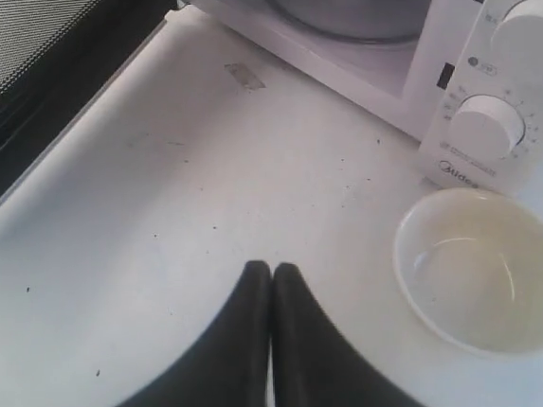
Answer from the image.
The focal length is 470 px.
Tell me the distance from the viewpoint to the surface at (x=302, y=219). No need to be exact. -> It's 41 cm away.
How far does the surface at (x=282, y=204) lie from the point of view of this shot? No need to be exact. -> Approximately 42 cm.
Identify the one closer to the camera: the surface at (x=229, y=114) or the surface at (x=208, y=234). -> The surface at (x=208, y=234), I think.
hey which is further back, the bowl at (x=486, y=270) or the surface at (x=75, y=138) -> That would be the surface at (x=75, y=138).
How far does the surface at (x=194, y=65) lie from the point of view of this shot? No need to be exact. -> Approximately 51 cm.
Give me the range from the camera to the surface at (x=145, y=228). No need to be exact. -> Approximately 41 cm.
